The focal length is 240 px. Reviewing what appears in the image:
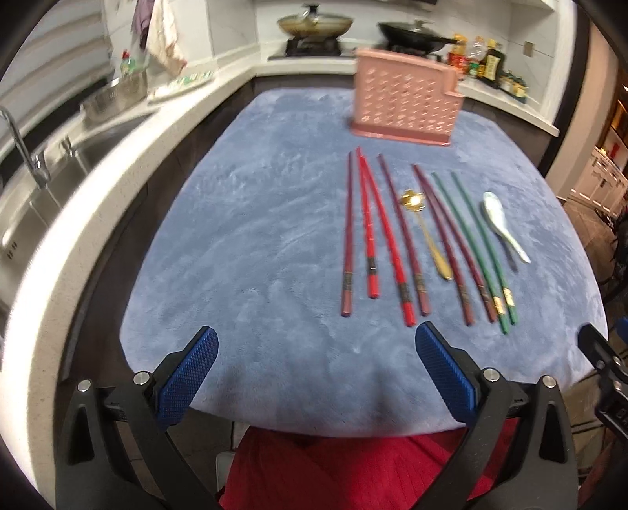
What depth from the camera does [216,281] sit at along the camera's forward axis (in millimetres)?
215

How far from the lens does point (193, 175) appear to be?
315 mm

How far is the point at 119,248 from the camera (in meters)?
0.232

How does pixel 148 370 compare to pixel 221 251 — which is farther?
pixel 221 251

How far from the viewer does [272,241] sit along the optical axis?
0.240 m

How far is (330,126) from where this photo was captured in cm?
38.5

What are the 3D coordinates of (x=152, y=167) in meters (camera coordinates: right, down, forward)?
(-0.239, -0.128, 0.280)

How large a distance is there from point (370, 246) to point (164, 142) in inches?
13.47

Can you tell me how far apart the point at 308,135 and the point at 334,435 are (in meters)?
0.403

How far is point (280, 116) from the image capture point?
41.6 cm

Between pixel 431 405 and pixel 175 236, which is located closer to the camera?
pixel 431 405

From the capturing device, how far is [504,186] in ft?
0.993

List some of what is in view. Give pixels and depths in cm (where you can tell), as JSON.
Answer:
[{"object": "sink", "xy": [59, 164]}, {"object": "white ceramic spoon", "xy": [504, 227], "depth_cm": 24.8}, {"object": "gold spoon", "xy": [426, 235], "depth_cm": 24.2}, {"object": "pink perforated utensil holder", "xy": [407, 106], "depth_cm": 30.8}]

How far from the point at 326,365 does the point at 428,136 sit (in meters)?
0.390

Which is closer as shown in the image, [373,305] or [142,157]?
[373,305]

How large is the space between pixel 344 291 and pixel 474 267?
5.75 inches

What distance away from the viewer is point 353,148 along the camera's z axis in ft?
1.119

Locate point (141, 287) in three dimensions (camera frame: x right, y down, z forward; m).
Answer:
(-0.188, 0.036, 0.212)
